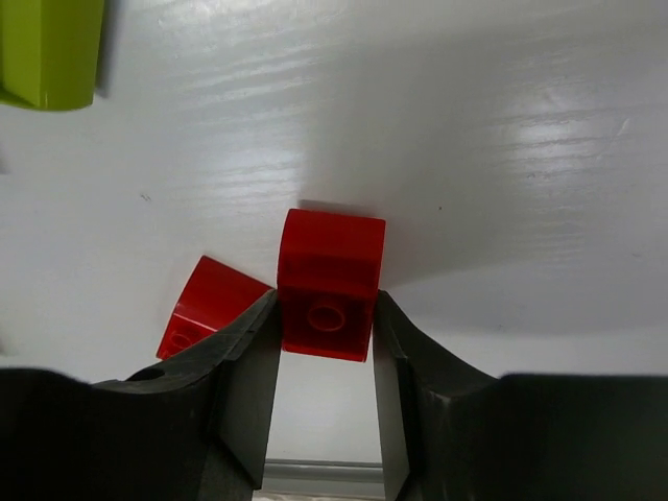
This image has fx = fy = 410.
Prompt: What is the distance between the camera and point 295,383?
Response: Roughly 204 millimeters from the viewpoint.

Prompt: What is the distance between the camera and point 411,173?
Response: Roughly 125 millimeters from the viewpoint.

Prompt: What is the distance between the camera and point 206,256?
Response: Roughly 158 millimeters from the viewpoint.

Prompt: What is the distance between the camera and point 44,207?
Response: Roughly 153 millimeters from the viewpoint.

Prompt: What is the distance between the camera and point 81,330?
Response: Roughly 200 millimeters from the viewpoint.

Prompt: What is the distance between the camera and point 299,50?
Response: Roughly 107 millimeters from the viewpoint.

